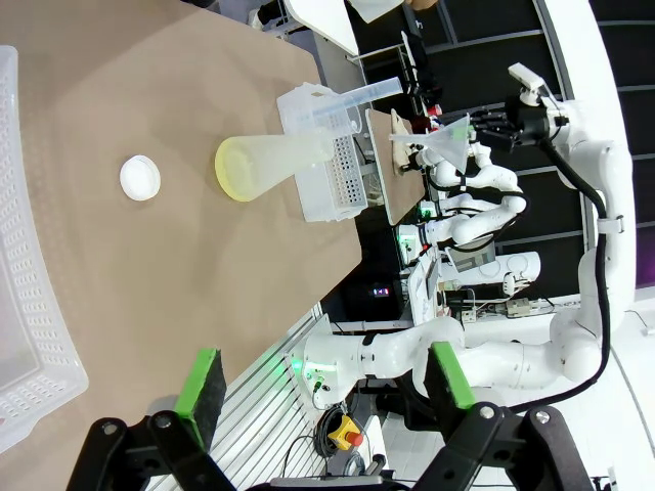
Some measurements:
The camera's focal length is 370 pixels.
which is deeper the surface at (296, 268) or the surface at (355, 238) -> Looks like the surface at (355, 238).
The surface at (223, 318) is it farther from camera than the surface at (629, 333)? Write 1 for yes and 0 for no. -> 0
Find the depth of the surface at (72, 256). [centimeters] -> Maybe 31 cm.
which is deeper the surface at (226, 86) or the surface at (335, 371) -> The surface at (335, 371).
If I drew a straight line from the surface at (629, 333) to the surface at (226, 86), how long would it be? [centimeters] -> approx 500 cm
